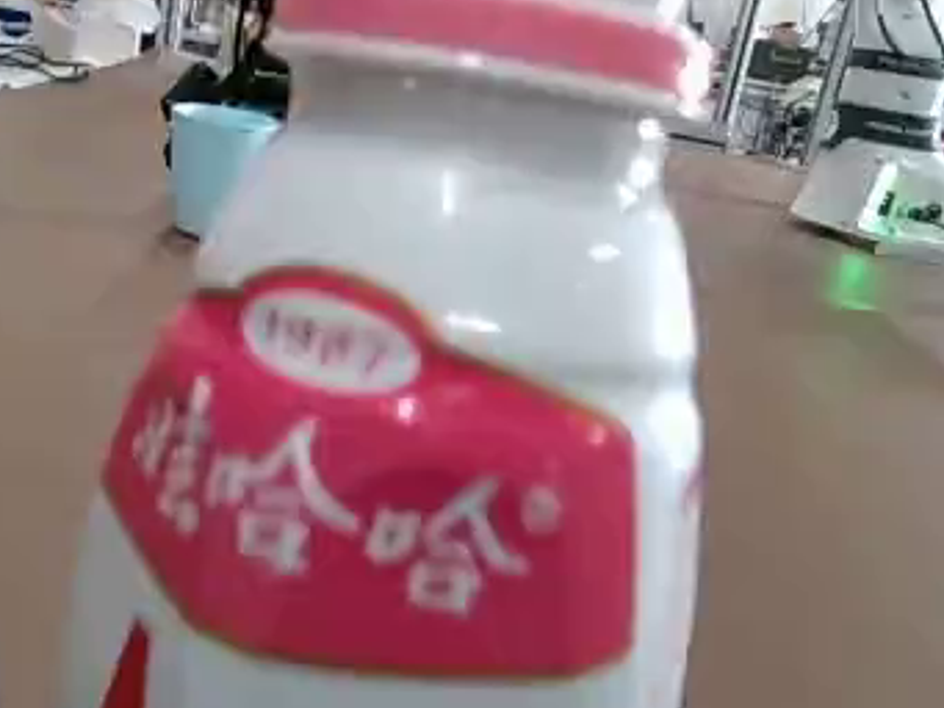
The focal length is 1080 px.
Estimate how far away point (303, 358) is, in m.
0.080
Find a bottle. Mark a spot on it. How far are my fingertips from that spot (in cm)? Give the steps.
Where the fingertips would meet: pixel (302, 673), depth ~ 15.6 cm
Bottle: pixel (408, 562), depth ~ 7.6 cm
Forward = object depth - fingertip depth = 7.6 - 15.6 = -8.0 cm
Right of the fingertips ~ 1.2 cm
Down from the fingertips ~ -3.4 cm
Straight-line distance = sqrt(forward**2 + right**2 + down**2) = sqrt((-8.0)**2 + 1.2**2 + (-3.4)**2) = 8.8 cm
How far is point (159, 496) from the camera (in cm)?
8.4
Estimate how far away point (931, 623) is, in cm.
39.4
